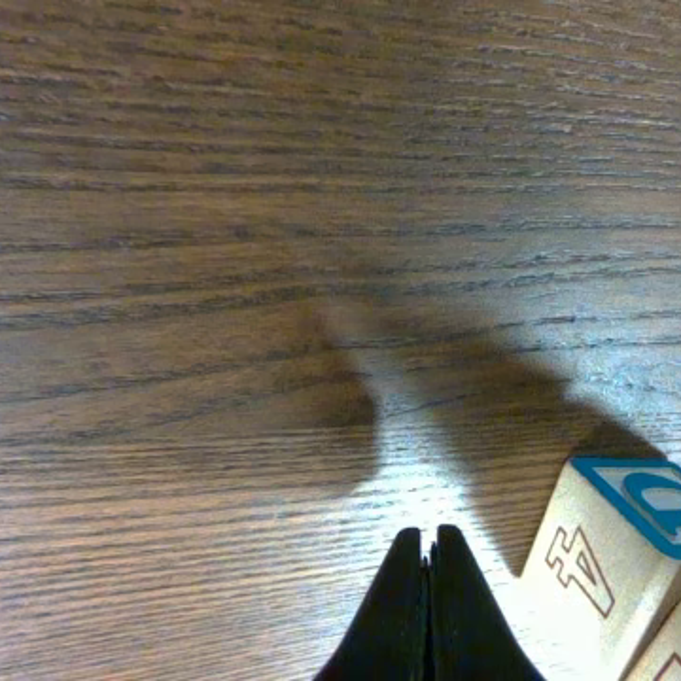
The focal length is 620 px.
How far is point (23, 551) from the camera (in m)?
0.087
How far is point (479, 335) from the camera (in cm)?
10.3
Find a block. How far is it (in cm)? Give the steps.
Position in the image: (642, 530)
Opposite edges: (565, 466), (674, 604)
Span in the image = √((674 − 565)² + (604 − 466)²) = 176 px
Real span ≈ 3.1 cm
Distance from the camera = focal length × real span ÷ span in the image = 620 × 3.1 ÷ 176 = 10.9 cm
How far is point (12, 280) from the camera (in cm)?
7.5
